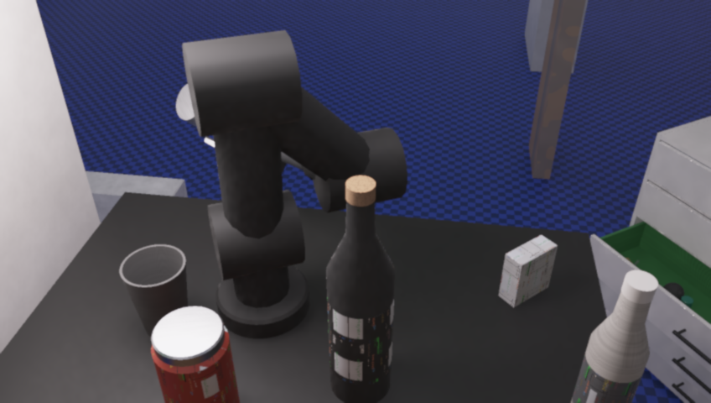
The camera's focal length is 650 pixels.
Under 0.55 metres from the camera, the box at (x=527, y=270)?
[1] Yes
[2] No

[2] No

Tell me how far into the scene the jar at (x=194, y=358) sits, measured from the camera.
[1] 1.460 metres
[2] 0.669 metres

[2] 0.669 metres

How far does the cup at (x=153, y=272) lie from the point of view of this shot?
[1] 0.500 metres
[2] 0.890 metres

[2] 0.890 metres

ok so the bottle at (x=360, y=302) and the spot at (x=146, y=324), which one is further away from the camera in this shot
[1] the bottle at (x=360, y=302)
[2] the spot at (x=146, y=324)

[2] the spot at (x=146, y=324)

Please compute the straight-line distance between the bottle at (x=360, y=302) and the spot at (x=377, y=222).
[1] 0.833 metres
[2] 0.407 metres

[2] 0.407 metres

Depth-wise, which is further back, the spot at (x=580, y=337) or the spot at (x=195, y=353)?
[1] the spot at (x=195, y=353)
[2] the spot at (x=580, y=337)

[2] the spot at (x=580, y=337)

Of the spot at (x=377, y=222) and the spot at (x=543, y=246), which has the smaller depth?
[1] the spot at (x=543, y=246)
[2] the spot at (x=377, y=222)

[1] the spot at (x=543, y=246)

